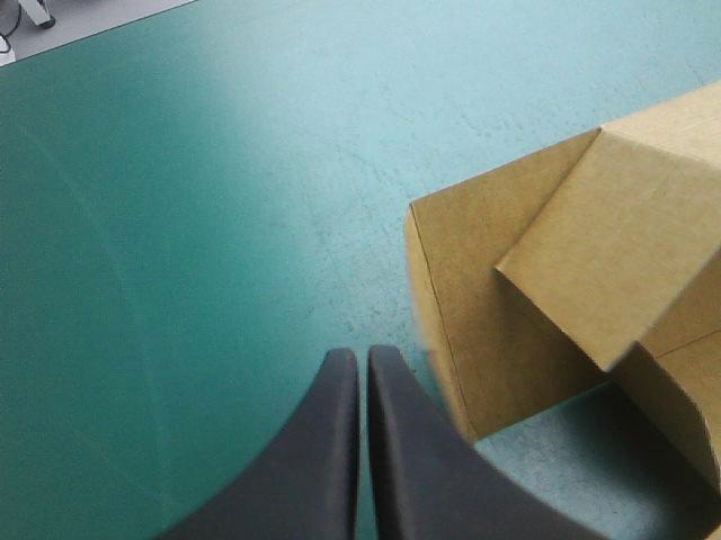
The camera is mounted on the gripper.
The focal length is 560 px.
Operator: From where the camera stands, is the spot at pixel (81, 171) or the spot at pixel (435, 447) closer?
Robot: spot at pixel (435, 447)
